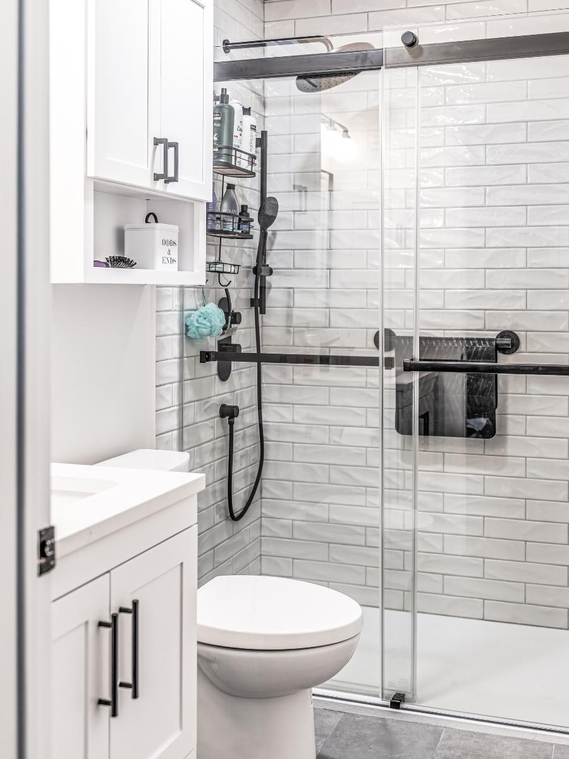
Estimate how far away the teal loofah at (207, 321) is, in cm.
233.8
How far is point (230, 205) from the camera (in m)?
2.340
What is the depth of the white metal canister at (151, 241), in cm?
188.0
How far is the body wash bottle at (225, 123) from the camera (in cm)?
228.3
